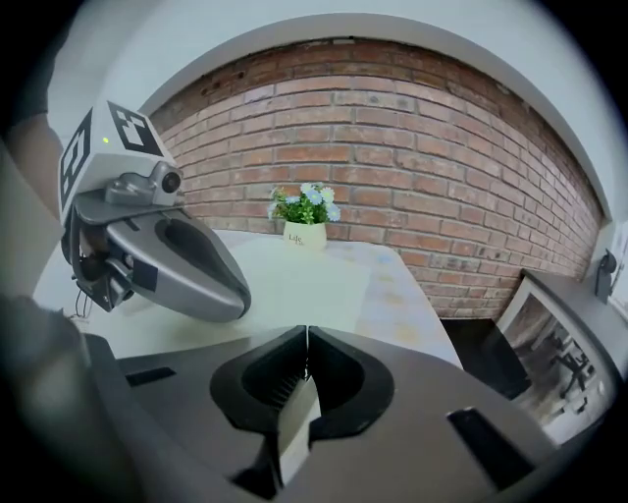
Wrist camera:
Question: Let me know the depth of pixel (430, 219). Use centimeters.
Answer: 38.8 cm

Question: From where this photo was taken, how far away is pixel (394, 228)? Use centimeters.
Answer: 42.7 cm

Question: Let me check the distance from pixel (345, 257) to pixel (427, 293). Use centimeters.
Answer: 39.7 cm

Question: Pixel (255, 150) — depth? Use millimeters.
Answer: 423 mm

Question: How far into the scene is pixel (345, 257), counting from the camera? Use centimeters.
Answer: 38.1 cm

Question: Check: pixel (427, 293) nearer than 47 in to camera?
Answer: yep

